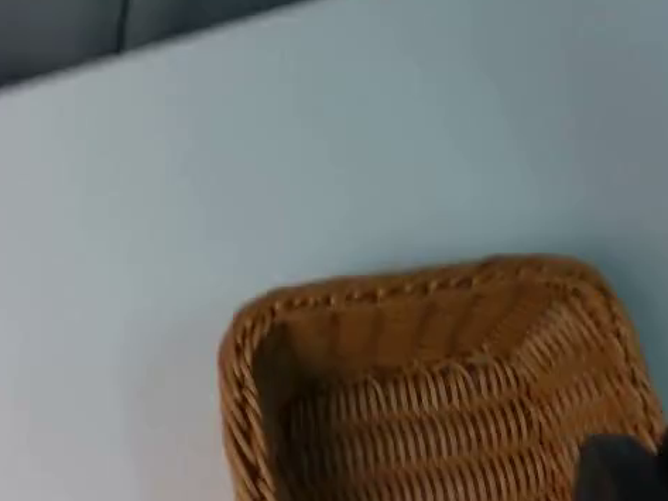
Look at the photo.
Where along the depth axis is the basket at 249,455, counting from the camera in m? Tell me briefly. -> Estimated at 0.343 m.
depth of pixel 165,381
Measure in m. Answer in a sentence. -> It's 0.390 m away.
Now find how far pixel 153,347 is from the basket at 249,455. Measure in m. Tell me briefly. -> approx 0.078 m
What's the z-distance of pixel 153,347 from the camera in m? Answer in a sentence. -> The depth is 0.392 m.
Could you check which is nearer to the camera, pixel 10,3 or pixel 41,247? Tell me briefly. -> Looks like pixel 41,247.
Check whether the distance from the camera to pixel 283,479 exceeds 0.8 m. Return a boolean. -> false
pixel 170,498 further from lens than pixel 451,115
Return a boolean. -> false
